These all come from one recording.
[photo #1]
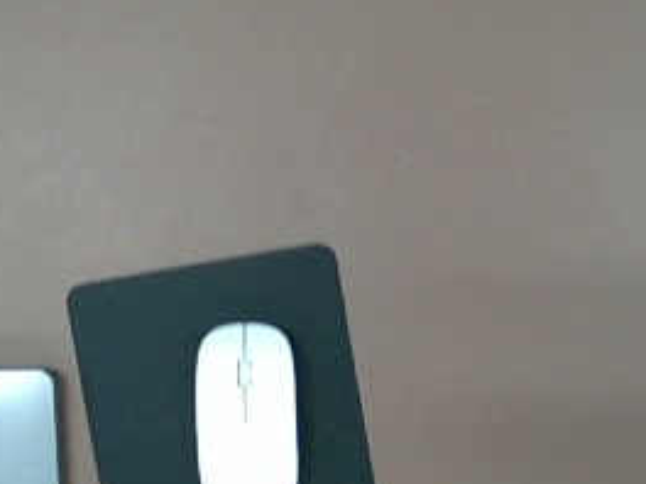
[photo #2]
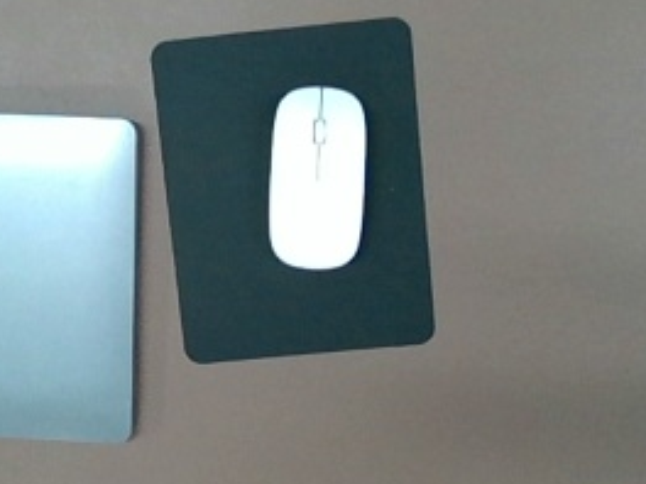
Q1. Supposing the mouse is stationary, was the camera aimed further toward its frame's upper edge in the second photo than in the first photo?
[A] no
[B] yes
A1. A

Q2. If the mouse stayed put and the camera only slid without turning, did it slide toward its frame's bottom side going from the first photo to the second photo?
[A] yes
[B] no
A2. A

